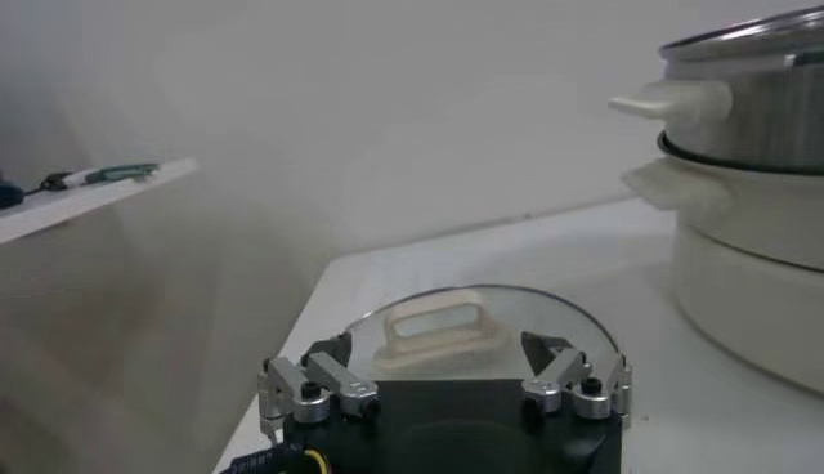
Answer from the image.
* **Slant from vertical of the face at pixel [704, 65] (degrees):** 2
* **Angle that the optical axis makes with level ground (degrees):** 20
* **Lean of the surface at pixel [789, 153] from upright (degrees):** 3
